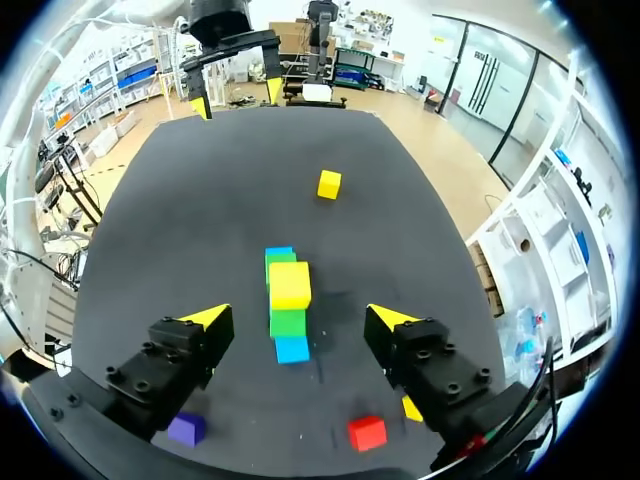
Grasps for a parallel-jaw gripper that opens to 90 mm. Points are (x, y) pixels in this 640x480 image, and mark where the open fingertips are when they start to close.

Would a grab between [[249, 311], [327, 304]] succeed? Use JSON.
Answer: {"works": true}

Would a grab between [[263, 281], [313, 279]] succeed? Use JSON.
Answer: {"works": true}

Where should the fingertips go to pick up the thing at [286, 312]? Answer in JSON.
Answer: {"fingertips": [[258, 304], [319, 305]]}

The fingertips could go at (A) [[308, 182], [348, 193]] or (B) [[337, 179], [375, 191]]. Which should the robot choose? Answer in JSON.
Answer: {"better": "A", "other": "misses"}

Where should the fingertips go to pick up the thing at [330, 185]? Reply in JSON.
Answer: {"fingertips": [[312, 185], [343, 192]]}

